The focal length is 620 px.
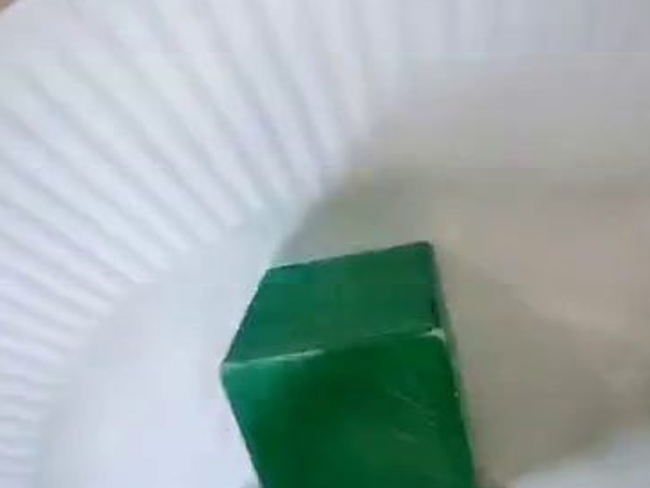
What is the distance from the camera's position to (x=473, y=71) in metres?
0.067

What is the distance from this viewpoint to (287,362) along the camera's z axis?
0.060m

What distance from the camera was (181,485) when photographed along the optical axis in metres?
0.093

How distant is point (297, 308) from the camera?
0.223ft

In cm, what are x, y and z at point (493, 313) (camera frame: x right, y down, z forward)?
(2.2, 0.9, 8.3)

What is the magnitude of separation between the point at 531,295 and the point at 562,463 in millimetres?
29

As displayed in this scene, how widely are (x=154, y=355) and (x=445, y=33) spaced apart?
2.14 inches

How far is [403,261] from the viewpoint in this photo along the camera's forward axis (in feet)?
0.242

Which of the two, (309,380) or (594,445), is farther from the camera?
(594,445)

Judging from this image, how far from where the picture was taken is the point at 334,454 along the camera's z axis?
0.210ft

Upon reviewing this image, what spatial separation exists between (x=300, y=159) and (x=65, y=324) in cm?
3.8

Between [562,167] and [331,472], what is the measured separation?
0.043m

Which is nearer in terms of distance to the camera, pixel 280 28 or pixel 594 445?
pixel 280 28

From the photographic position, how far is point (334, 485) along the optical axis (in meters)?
0.066

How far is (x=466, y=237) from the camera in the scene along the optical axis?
0.256ft

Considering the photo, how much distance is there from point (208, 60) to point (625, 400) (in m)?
0.071

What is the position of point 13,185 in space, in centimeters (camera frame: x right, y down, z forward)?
(-3.5, -0.7, 6.9)

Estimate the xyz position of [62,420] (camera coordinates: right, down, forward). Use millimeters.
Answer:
(-38, 25, 88)

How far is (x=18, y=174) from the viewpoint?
0.225 feet

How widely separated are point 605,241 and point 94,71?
2.44 inches
